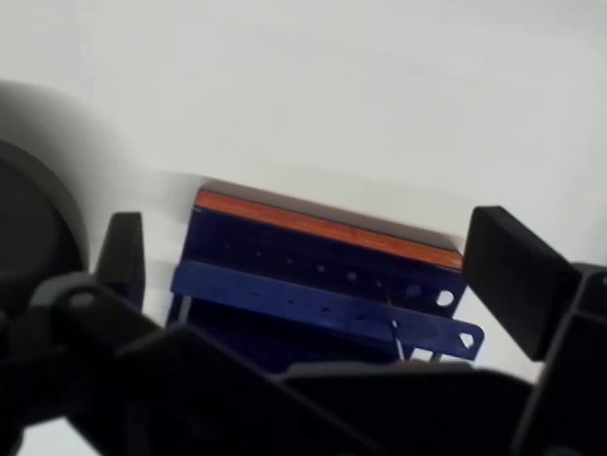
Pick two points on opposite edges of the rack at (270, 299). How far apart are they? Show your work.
Physical size: about 20.3 cm
Edges: (178, 266), (482, 341)
Size in pixels = sqrt((482 - 178)^2 + (341 - 266)^2) = 313 px
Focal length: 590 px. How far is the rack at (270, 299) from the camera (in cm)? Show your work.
Distance = focal length * physical size / size in pixels = 590 * 20.3 / 313 = 38.3 cm
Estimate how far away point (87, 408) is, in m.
0.115
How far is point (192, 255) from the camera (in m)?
0.412
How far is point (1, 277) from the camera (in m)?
0.440
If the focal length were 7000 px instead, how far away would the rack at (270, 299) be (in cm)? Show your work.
Distance = focal length * physical size / size in pixels = 7000 * 20.3 / 313 = 454.0 cm
